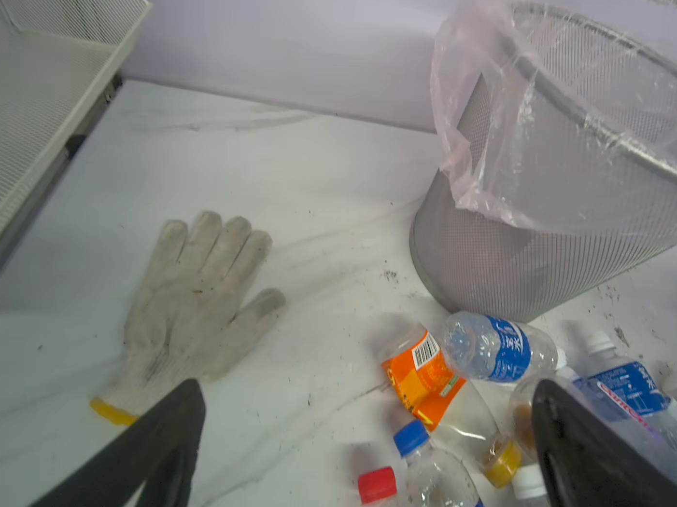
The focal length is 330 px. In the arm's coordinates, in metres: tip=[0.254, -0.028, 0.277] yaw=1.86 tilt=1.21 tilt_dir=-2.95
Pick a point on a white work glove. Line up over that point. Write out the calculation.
White work glove: pixel (191, 334)
Where the gripper would land: (291, 484)
Gap right in the image ≈ -0.116 m
Gap up in the image ≈ 0.110 m
Image right, in the arm's axes = (cos(yaw), sin(yaw)) = (cos(1.86), sin(1.86)) = (-0.285, 0.958)
Image up, in the arm's axes = (-sin(yaw), cos(yaw)) = (-0.958, -0.285)
Move = gap right × image right + gap up × image up = -0.116 × (-0.285, 0.958) + 0.110 × (-0.958, -0.285) = (-0.072, -0.142) m
Goal = tip + move = (0.254, -0.028) + (-0.072, -0.142) = (0.182, -0.170) m
Distance to move = √((-0.072)² + (-0.142)²) = 0.159 m
Lined up before the move (within 0.02 m)? 0.159 ≥ 0.02, so no
